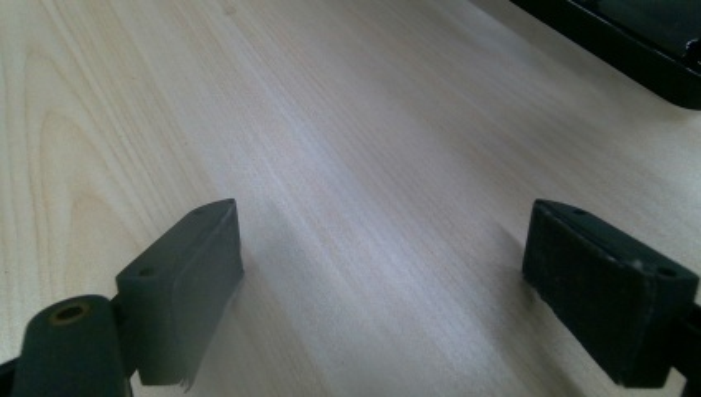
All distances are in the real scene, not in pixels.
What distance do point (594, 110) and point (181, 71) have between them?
0.516 ft

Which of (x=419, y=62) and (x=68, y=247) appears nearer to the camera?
(x=68, y=247)

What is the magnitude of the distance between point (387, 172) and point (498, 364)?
0.063 metres

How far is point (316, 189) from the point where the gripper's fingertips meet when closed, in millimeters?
22

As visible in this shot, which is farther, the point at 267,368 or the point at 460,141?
the point at 460,141

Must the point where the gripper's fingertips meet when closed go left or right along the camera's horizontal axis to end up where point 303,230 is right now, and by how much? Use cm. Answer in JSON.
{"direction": "left", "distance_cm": 2.3}

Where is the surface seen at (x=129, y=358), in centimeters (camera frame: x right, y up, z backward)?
(-3.7, -2.7, -6.1)

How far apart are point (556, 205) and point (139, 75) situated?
0.153 m

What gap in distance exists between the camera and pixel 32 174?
0.120 m

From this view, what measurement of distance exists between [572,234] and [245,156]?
0.097 meters

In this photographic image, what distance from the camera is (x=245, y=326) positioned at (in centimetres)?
9.5

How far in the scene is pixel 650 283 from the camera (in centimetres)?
5.8

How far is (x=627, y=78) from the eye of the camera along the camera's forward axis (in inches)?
5.35

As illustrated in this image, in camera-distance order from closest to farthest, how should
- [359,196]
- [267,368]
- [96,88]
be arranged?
[267,368]
[359,196]
[96,88]

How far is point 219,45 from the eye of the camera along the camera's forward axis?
14.9 cm

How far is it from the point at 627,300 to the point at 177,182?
120 millimetres

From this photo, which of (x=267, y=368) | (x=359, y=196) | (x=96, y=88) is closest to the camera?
(x=267, y=368)

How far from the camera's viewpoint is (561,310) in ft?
0.252

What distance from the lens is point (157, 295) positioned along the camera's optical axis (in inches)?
2.31

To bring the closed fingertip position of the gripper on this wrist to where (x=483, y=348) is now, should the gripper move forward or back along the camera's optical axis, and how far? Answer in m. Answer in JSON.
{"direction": "back", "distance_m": 0.021}

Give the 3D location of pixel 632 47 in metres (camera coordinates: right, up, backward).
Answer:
(0.104, 0.055, -0.131)

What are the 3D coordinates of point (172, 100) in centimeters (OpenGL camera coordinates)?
(-6.7, 3.7, -13.5)

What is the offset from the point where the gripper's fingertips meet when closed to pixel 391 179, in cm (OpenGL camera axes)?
(0.4, 1.3, -0.4)

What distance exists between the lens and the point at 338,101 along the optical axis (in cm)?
13.3

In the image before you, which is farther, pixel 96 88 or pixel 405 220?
pixel 96 88

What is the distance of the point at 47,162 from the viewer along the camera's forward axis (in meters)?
0.122

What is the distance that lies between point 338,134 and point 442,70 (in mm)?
51
